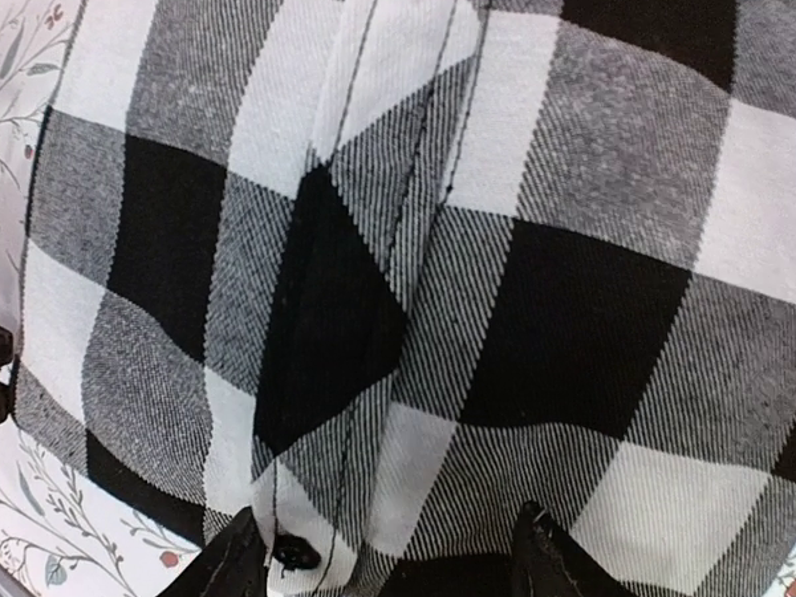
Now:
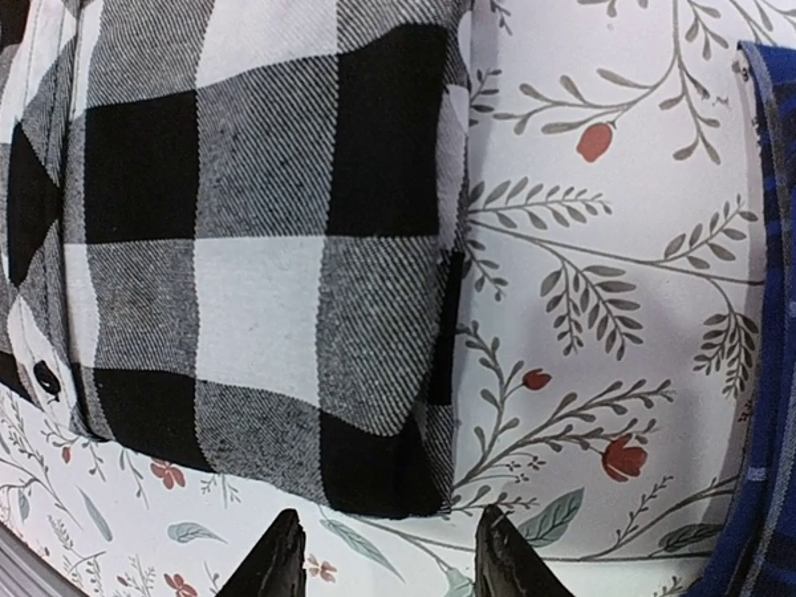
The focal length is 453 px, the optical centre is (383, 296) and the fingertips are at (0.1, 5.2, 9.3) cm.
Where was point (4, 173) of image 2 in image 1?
[262, 249]
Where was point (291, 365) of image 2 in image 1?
[689, 563]
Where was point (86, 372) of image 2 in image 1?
[382, 559]
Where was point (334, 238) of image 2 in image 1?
[782, 481]
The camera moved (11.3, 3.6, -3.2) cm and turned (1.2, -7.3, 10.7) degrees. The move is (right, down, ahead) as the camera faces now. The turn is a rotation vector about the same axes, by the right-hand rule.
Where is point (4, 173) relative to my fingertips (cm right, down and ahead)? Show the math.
Same point in image 1: (262, 249)
Lens distortion: too large to triangulate
Depth by eye ≈ 11.0 cm
Right of the camera ≈ -12.6 cm
Down from the camera ≈ -4.1 cm
From the fingertips = (right, down, depth) − fingertips = (-12.6, -4.1, 11.0) − (0.1, 5.2, 9.3) = (-12.7, -9.3, 1.7) cm
Between the fingers? no
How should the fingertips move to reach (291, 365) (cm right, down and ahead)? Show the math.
Same point in image 1: (689, 563)
Lens distortion: too large to triangulate
Depth by eye ≈ 9.8 cm
Right of the camera = (x − centre x) × depth / focal length = (291 − 383) × 9.8 / 453 = -2.0 cm
Down from the camera = (y − centre y) × depth / focal length = (365 − 296) × 9.8 / 453 = 1.5 cm
From the fingertips = (right, down, depth) − fingertips = (-2.0, 1.5, 9.8) − (0.1, 5.2, 9.3) = (-2.1, -3.7, 0.5) cm
Between the fingers? no
